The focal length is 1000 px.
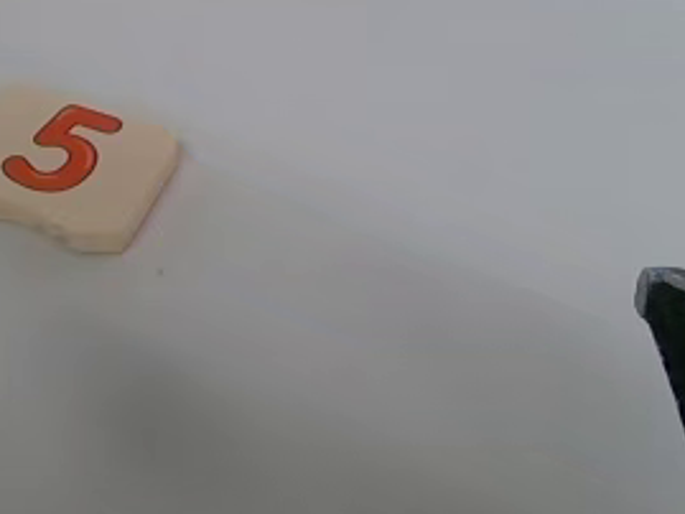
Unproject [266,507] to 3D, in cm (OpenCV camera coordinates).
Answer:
(-1.0, 3.2, 12.7)

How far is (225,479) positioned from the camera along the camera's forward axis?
12.9 centimetres

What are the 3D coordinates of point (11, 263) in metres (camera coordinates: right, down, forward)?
(-0.051, 0.001, 0.148)

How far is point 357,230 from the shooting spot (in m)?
0.161

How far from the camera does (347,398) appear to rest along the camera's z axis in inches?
5.49

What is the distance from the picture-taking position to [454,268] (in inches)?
6.22

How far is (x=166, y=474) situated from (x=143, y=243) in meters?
0.040

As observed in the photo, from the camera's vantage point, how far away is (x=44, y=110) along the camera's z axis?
16.7 centimetres

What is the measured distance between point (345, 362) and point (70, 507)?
43mm

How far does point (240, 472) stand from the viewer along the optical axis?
13.0cm

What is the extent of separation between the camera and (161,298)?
0.147 metres

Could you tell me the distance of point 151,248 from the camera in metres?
0.153

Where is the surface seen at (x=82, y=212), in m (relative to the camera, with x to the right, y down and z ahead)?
(-0.041, -0.007, 0.153)

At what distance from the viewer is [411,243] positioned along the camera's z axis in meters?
0.160

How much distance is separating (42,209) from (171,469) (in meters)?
0.049
